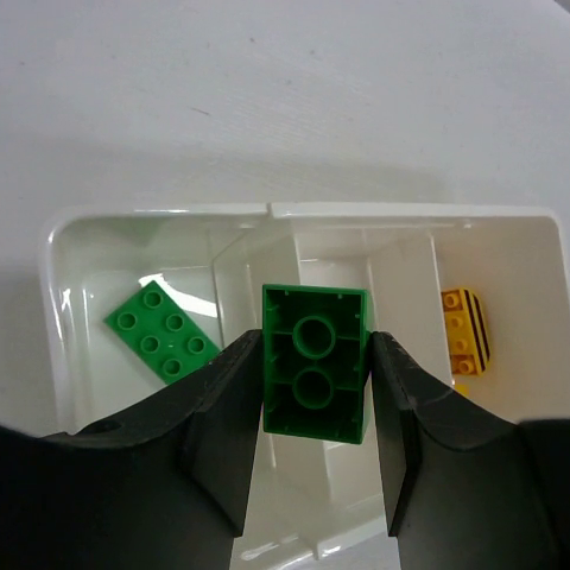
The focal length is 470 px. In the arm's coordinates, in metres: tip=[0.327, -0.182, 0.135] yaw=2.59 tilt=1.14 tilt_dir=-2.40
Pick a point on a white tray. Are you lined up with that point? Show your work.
White tray: at (315, 504)
Going straight down, the gripper lands at: (325, 342)
Gap right in the image ≈ 0.036 m (as if seen from straight overhead; perspective puts the point's pixel left of the landing spot)
Gap up in the image ≈ -0.070 m
Image right, in the arm's axes = (cos(yaw), sin(yaw)) = (cos(2.59), sin(2.59)) = (-0.852, 0.524)
Image up, in the arm's axes = (-sin(yaw), cos(yaw)) = (-0.524, -0.852)
Move = gap right × image right + gap up × image up = 0.036 × (-0.852, 0.524) + (-0.070) × (-0.524, -0.852) = (0.006, 0.079) m
Target = tip + move = (0.327, -0.182) + (0.006, 0.079) = (0.333, -0.103) m
Distance to move = √(0.006² + 0.079²) = 0.079 m
Lined up (within 0.02 m)? 0.079 ≥ 0.02, so no
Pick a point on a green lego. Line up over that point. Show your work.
Green lego: at (149, 321)
Going straight down, the gripper lands at: (325, 342)
Gap right in the image ≈ -0.037 m
Gap up in the image ≈ 0.016 m
Image right, in the arm's axes = (cos(yaw), sin(yaw)) = (cos(2.59), sin(2.59)) = (-0.852, 0.524)
Image up, in the arm's axes = (-sin(yaw), cos(yaw)) = (-0.524, -0.852)
Move = gap right × image right + gap up × image up = -0.037 × (-0.852, 0.524) + 0.016 × (-0.524, -0.852) = (0.023, -0.033) m
Target = tip + move = (0.327, -0.182) + (0.023, -0.033) = (0.350, -0.215) m
Distance to move = √(0.023² + (-0.033)²) = 0.040 m
Lined up to begin with (within 0.02 m)? 0.040 ≥ 0.02, so no
